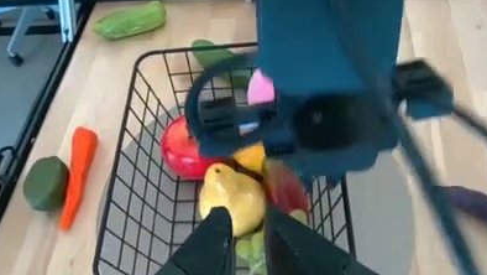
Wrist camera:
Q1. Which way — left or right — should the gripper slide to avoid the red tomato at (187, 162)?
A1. right

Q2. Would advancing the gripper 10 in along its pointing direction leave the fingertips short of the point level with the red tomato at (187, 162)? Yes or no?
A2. yes

